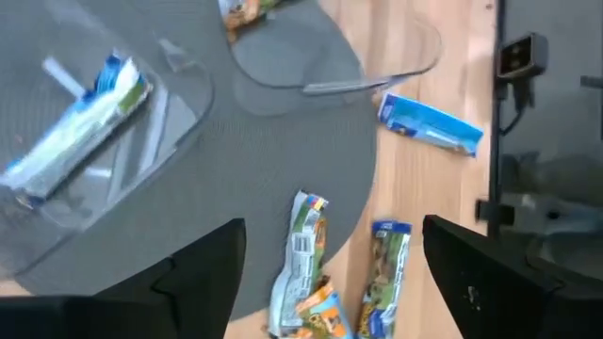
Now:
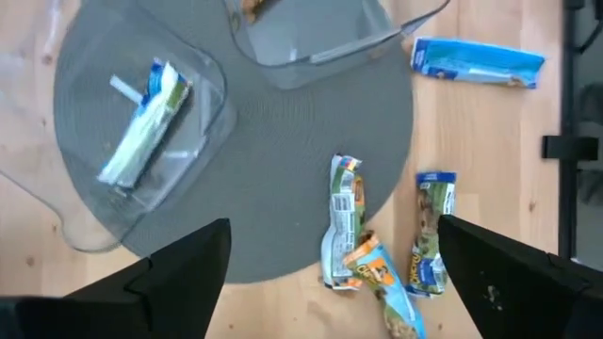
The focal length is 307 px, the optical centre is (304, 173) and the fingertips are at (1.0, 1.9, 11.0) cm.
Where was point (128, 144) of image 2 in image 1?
[56, 142]
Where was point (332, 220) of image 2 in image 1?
[287, 262]
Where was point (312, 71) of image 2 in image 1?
[295, 101]
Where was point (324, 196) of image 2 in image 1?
[280, 235]
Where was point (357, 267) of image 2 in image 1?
[309, 316]
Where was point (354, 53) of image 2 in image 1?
[344, 92]
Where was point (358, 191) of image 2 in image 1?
[320, 233]
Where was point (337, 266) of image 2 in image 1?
[288, 313]
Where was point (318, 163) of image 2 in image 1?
[279, 199]
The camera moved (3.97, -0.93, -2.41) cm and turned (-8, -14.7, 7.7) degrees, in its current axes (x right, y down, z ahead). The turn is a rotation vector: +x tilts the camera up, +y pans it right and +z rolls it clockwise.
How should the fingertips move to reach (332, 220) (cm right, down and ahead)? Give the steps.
Match in image 1: (287, 262)
Lens distortion: small
With the camera's turn undone = (287, 262) rotated by (8, 14.7, -7.7) degrees = (375, 215)
Shift in x = 375 - 332 = 43 px
Pixels from centre = 375 - 304 = 71 px
Depth = (focal length · move right - pixels from centre · move ahead) / shift = (307 · 3.97 - 71 · (-2.41)) / 43 = (1218.79 - (-171.11)) / 43 = 1389.9 / 43 = 32.3 cm
Right of the camera = (x - centre x) · depth / focal length = (332 - 304) · 32.3 / 307 = 2.9 cm
Down from the camera = (y - centre y) · depth / focal length = (220 - 173) · 32.3 / 307 = 4.9 cm
From the fingertips = (right, down, depth) - fingertips = (2.9, 4.9, 32.3) - (1.0, 1.9, 11.0) = (1.9, 3.0, 21.3) cm
Between the fingers? no
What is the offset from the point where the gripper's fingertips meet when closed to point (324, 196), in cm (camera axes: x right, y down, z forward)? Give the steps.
Match in image 1: (280, 235)
Lens distortion: small
With the camera's turn undone = (280, 235) rotated by (8, 14.7, -7.7) degrees = (365, 189)
Shift in x = 365 - 324 = 41 px
Pixels from centre = 365 - 304 = 61 px
Depth = (focal length · move right - pixels from centre · move ahead) / shift = (307 · 3.97 - 61 · (-2.41)) / 41 = (1218.79 - (-147.01)) / 41 = 1365.8 / 41 = 33.3 cm
Right of the camera = (x - centre x) · depth / focal length = (324 - 304) · 33.3 / 307 = 2.2 cm
Down from the camera = (y - centre y) · depth / focal length = (196 - 173) · 33.3 / 307 = 2.5 cm
From the fingertips = (right, down, depth) - fingertips = (2.2, 2.5, 33.3) - (1.0, 1.9, 11.0) = (1.2, 0.6, 22.3) cm
Between the fingers? no
